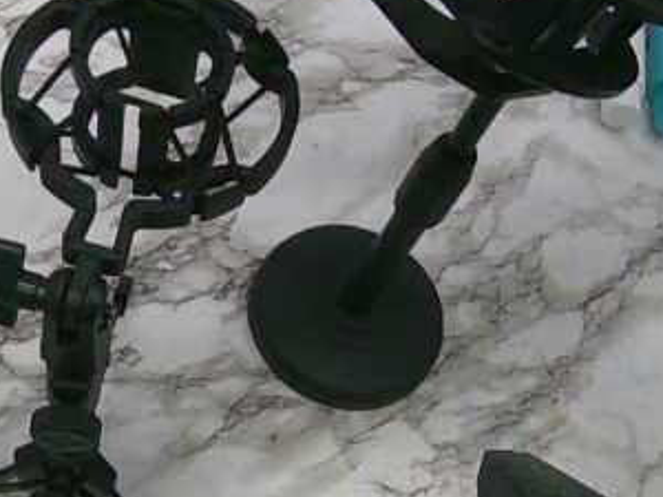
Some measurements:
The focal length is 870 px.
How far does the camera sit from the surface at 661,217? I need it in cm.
The camera is 60.1 cm from the surface at 661,217.
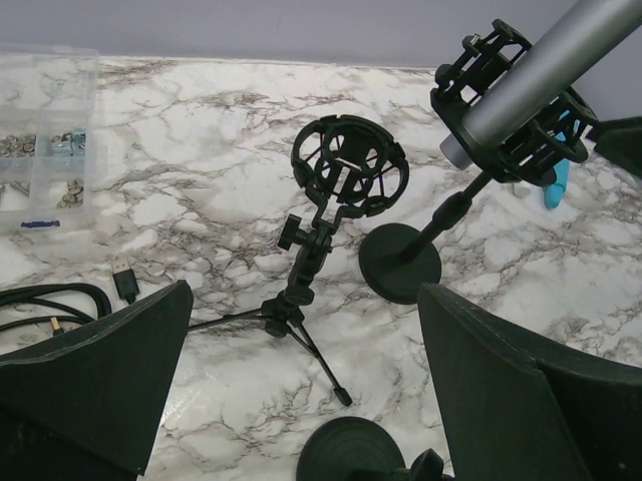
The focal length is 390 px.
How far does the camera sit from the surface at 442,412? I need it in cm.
The camera is 12.2 cm from the surface at 442,412.
